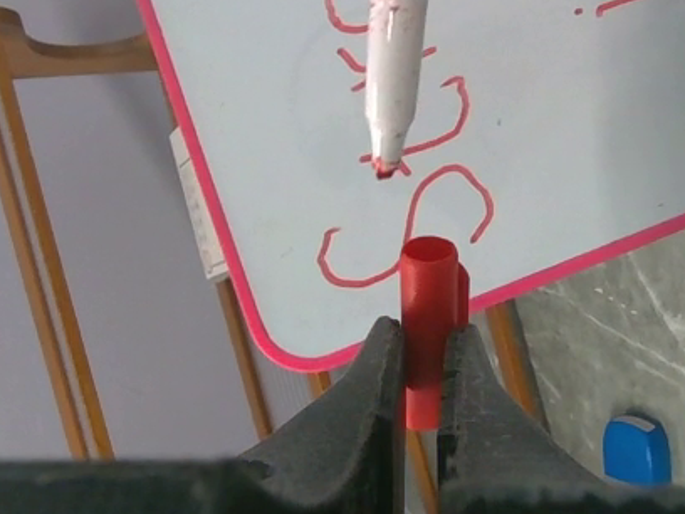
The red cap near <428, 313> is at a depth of 135 mm.
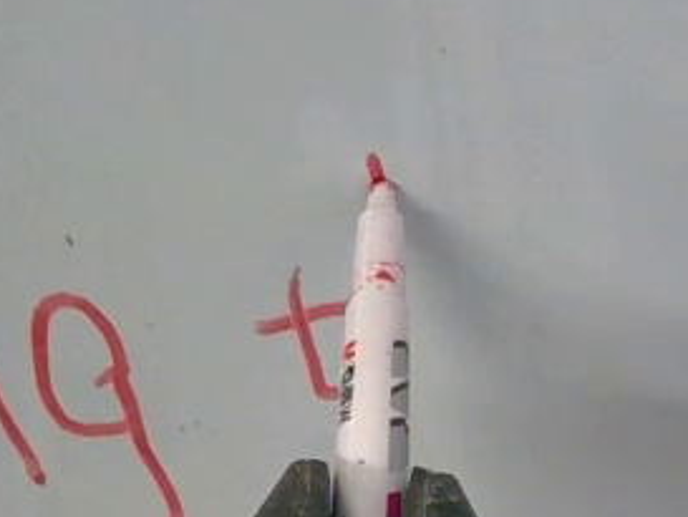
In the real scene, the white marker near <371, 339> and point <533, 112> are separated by 54 mm, point to point.
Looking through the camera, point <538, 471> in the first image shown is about 72 mm away.
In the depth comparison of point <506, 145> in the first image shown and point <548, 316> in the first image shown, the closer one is point <506, 145> in the first image shown.
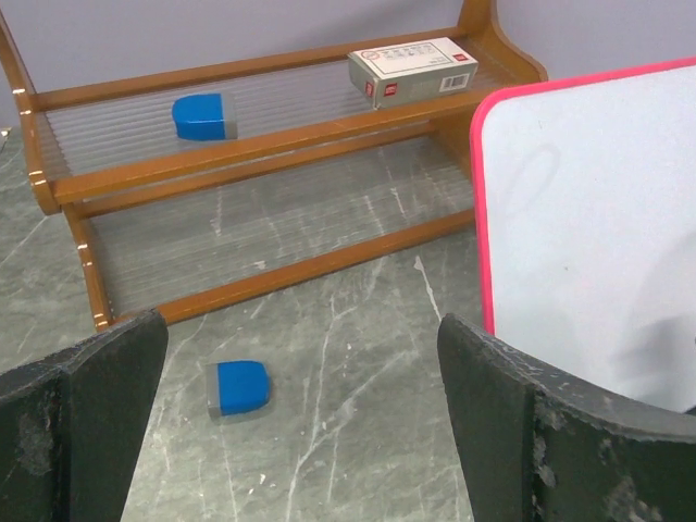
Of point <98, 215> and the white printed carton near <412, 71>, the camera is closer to the white printed carton near <412, 71>.
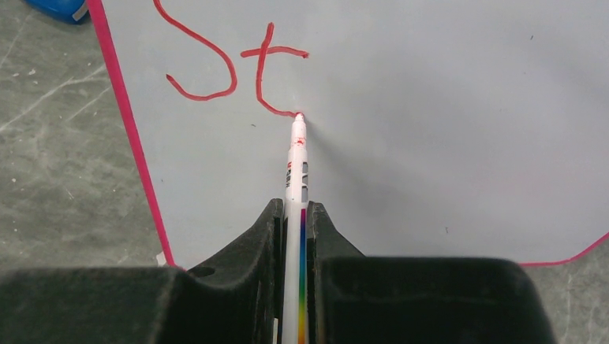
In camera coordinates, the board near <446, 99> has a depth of 196 mm.
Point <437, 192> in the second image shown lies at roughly 192 mm from the camera.
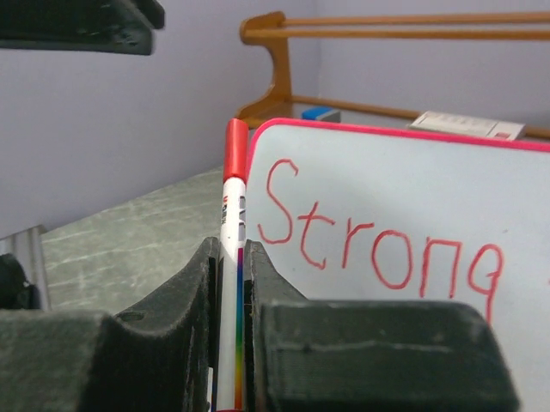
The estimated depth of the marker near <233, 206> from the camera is 157 mm.
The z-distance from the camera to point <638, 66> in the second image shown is 183 mm.
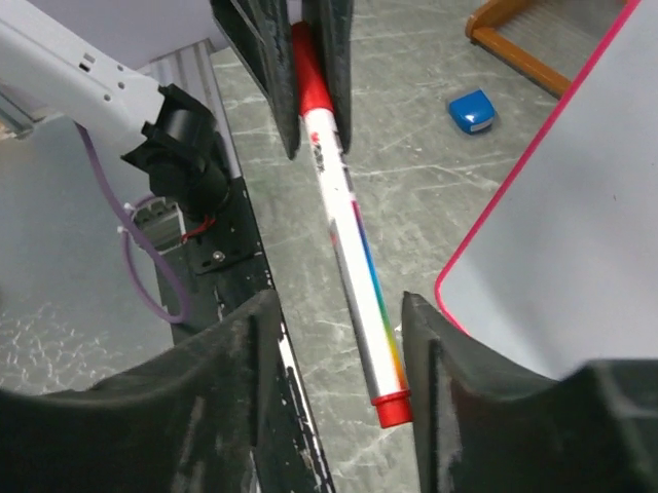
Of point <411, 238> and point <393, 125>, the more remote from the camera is point <393, 125>.
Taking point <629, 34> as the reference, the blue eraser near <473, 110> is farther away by 261 mm.
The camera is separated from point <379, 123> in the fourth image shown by 205 mm.
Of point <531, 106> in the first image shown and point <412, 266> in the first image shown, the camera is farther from point <531, 106> in the first image shown.
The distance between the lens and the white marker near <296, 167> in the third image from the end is 155 mm.
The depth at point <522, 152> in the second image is 189 mm.
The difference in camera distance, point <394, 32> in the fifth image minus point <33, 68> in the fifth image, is -153 mm.
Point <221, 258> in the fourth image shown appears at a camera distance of 90 mm.
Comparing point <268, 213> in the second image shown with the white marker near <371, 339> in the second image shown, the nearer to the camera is the white marker near <371, 339> in the second image shown.
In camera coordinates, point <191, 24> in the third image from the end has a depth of 155 mm.
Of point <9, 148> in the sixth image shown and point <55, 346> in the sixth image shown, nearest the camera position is point <55, 346> in the sixth image shown.
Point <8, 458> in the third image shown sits 70 mm from the camera.
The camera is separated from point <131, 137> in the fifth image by 735 mm.
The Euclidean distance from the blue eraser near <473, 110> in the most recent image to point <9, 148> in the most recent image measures 664 mm.
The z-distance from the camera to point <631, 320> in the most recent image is 279 mm.
